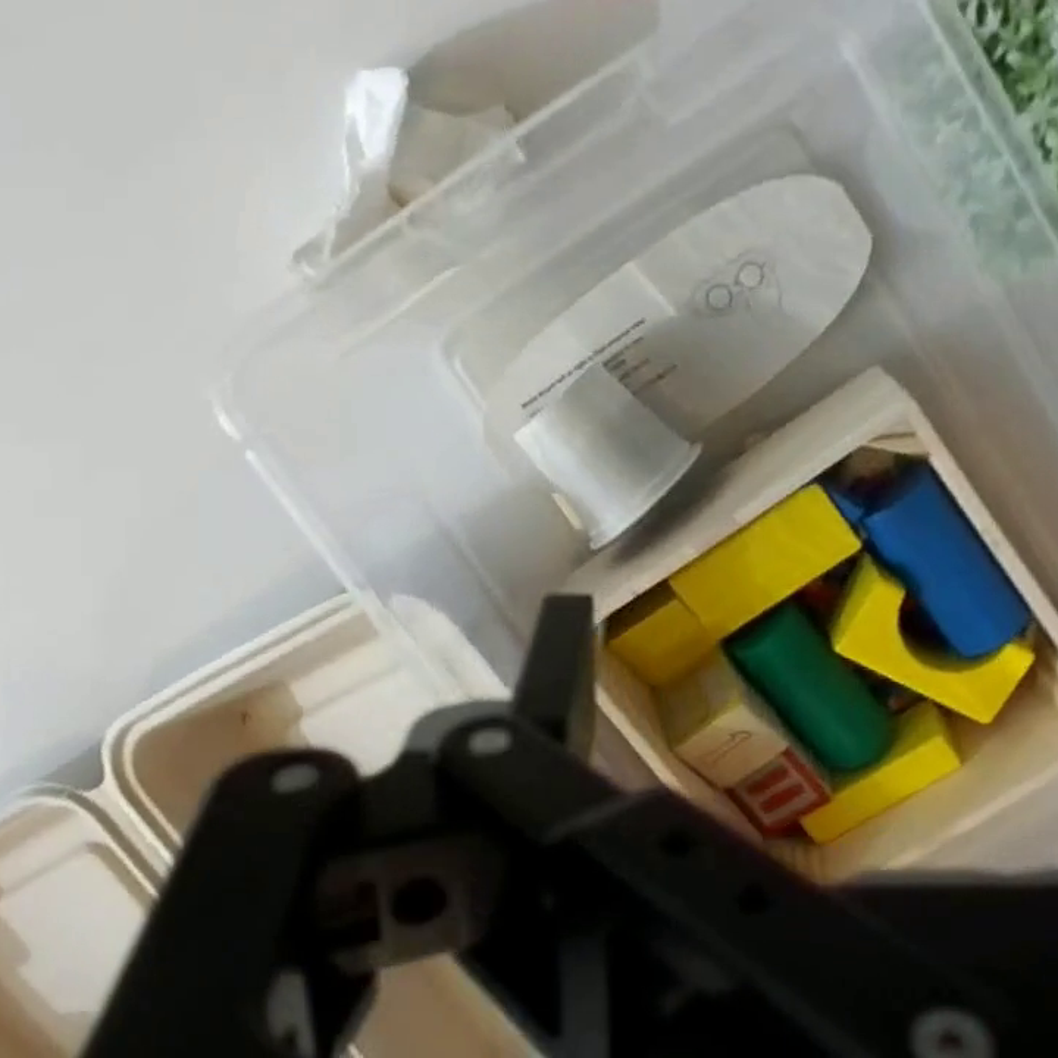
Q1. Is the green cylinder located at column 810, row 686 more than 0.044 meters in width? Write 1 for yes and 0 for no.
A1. 0

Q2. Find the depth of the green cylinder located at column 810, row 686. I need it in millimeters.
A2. 369 millimeters

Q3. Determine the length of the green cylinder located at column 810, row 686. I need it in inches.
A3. 3 inches

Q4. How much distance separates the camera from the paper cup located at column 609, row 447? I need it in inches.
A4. 13 inches

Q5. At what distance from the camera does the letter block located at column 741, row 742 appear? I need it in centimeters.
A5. 36 centimeters

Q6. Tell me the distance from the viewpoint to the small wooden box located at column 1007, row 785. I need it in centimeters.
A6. 36 centimeters

